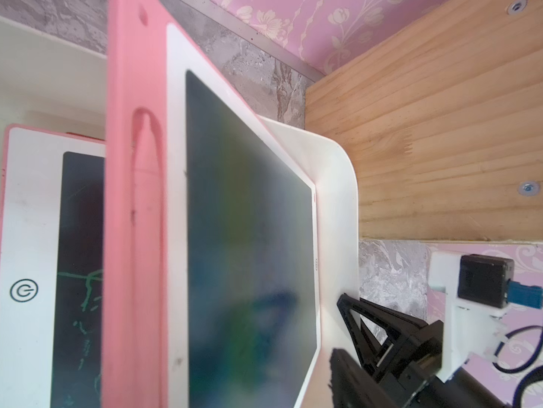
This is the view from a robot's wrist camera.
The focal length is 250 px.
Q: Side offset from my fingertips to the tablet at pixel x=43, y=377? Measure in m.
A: Left 0.136 metres.
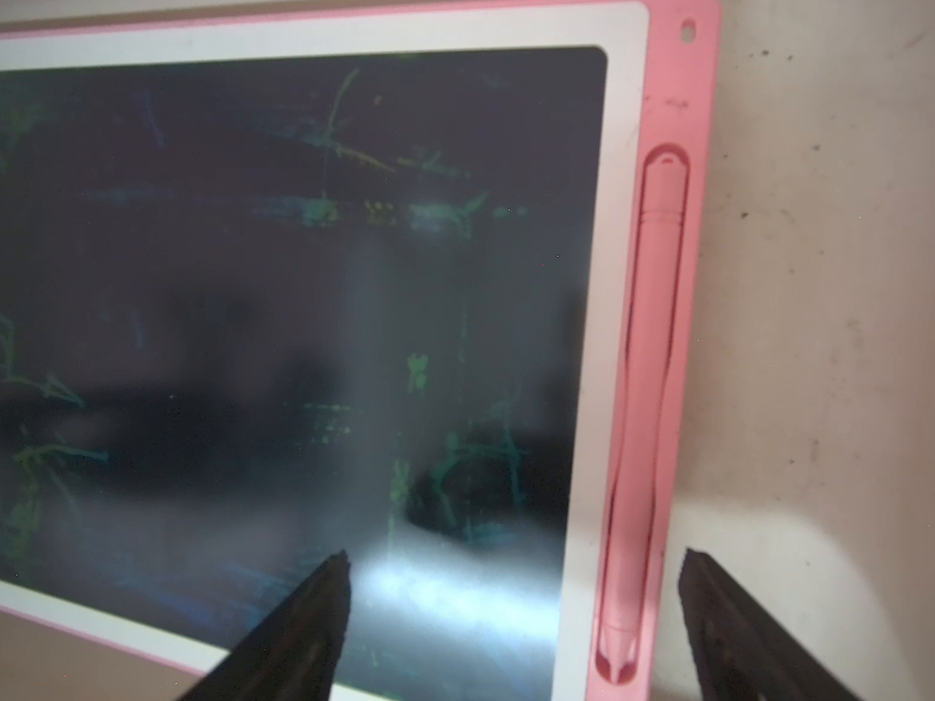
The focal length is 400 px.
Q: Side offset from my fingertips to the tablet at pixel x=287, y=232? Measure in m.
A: Left 0.063 metres.
